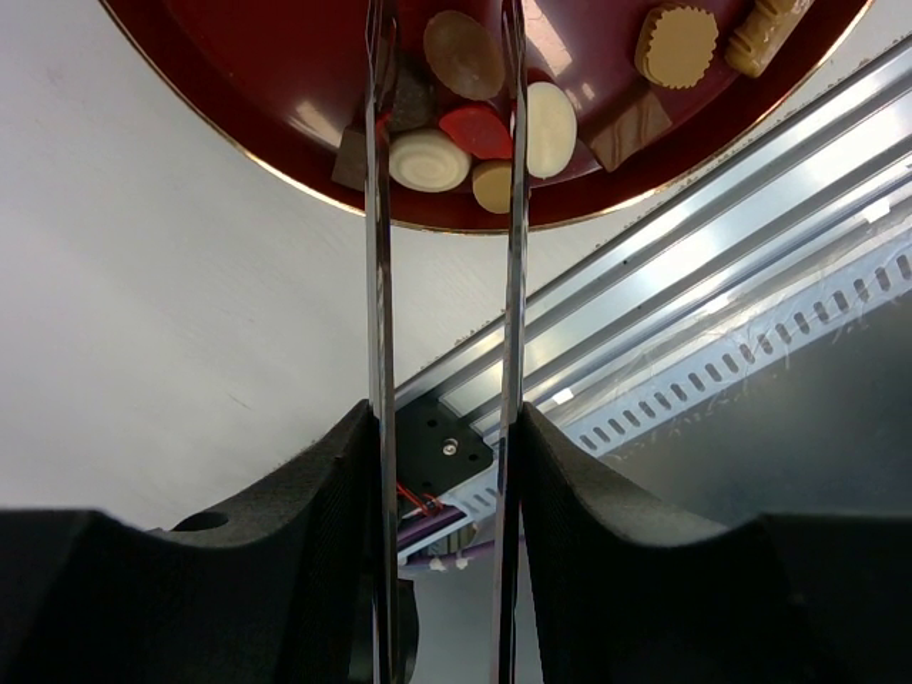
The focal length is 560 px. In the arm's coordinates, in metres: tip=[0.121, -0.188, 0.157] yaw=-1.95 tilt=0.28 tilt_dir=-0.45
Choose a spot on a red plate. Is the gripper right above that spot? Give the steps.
Red plate: pixel (274, 70)
Where the gripper would land: (441, 231)
Gap right in the picture ≈ -0.068 m
Gap up in the picture ≈ 0.063 m
Picture right, in the arm's axes = (cos(yaw), sin(yaw)) = (cos(-1.95), sin(-1.95)) = (-0.370, -0.929)
Picture up, in the arm's axes = (-sin(yaw), cos(yaw)) = (0.929, -0.370)
Move = gap right × picture right + gap up × picture up = -0.068 × (-0.370, -0.929) + 0.063 × (0.929, -0.370) = (0.084, 0.040) m
Target = tip + move = (0.121, -0.188) + (0.084, 0.040) = (0.205, -0.148) m
Distance to move = √(0.084² + 0.040²) = 0.093 m
Lined up (within 0.02 m)? 0.093 ≥ 0.02, so no
